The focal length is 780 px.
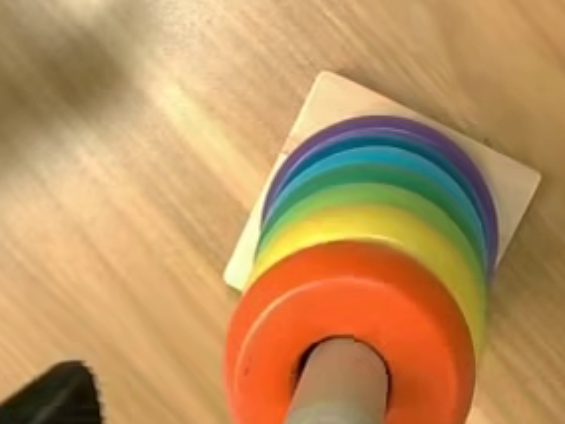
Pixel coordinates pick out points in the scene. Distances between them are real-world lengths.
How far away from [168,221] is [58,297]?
0.054 metres

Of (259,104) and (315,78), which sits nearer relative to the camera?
(315,78)

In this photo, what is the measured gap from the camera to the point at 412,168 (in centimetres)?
19.9

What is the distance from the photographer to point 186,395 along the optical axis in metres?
0.310

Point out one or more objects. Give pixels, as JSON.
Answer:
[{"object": "orange ring", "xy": [257, 363]}]

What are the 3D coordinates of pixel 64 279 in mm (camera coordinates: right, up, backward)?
(-84, -25, -311)

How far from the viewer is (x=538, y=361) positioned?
0.285 metres

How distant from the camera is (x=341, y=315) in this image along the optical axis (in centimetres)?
15.8

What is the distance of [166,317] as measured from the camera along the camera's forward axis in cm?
30.6

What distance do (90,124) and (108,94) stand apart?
14 millimetres

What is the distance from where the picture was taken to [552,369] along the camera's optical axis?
0.285 meters

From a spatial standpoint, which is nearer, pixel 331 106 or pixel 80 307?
pixel 331 106

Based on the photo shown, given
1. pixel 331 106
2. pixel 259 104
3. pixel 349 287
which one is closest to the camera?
pixel 349 287

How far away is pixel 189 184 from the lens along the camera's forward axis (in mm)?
297

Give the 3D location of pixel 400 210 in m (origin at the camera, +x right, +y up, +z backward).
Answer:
(0.027, 0.001, -0.177)

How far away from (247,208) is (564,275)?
119mm

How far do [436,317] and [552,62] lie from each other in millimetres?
149

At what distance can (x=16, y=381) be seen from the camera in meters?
0.321
